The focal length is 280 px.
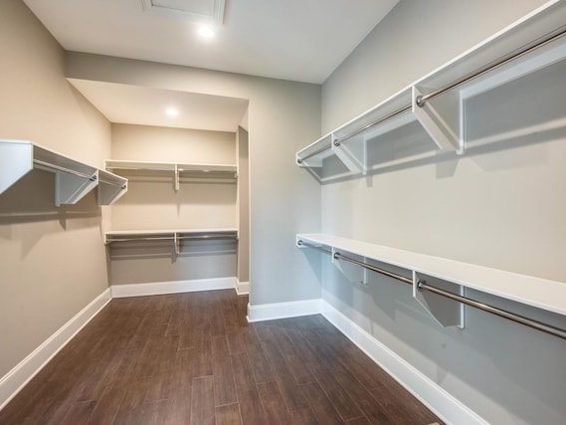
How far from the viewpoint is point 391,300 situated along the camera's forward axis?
2078 millimetres

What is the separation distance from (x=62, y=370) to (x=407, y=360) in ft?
8.58

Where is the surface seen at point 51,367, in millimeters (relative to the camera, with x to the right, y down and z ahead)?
(-1822, 1226, 2278)

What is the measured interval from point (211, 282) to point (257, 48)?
3.24 meters

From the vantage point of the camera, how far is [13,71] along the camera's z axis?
6.59ft

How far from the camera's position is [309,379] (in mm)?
2035

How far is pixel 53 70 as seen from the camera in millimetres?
2487

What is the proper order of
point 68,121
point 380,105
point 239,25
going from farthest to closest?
point 68,121, point 239,25, point 380,105

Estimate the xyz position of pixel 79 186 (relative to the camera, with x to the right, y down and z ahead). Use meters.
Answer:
(-1.85, -0.24, 2.62)

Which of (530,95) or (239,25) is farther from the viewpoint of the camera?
(239,25)

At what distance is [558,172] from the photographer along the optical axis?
1058 mm

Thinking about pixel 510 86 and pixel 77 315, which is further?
pixel 77 315

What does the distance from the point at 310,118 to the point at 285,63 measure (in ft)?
2.20

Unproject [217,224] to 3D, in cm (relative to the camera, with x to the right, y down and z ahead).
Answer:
(-102, 19, 443)

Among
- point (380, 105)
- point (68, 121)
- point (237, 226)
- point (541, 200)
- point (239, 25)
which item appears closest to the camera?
point (541, 200)

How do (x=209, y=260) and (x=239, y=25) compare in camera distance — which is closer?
(x=239, y=25)

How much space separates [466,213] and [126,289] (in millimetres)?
4221

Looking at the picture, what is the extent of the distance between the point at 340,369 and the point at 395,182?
1.50 meters

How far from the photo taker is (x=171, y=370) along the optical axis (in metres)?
2.21

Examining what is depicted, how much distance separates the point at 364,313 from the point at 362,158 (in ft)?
4.44

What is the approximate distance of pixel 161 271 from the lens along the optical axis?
4158 mm

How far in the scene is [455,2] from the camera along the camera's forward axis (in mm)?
1520

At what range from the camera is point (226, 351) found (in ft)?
8.14
